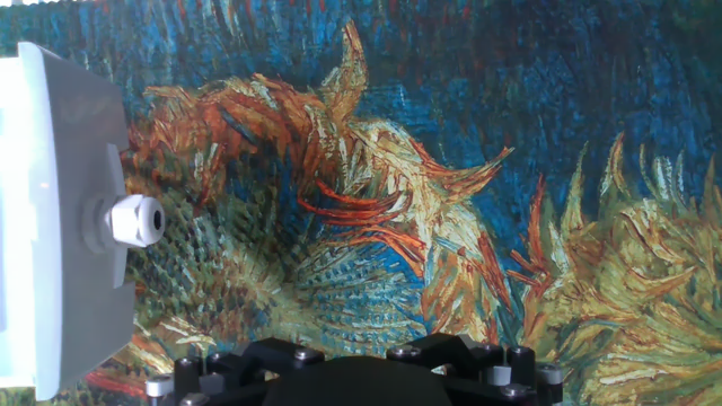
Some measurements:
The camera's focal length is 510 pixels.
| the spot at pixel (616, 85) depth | 16.8 inches. |
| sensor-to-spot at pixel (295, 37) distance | 16.6 inches. |
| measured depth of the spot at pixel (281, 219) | 16.6 inches. |
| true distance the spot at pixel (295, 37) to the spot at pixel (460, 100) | 5.8 inches. |
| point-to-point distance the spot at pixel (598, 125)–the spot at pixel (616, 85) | 1.5 inches. |
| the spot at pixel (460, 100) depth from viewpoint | 16.7 inches. |
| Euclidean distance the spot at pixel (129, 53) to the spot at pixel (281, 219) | 7.2 inches. |
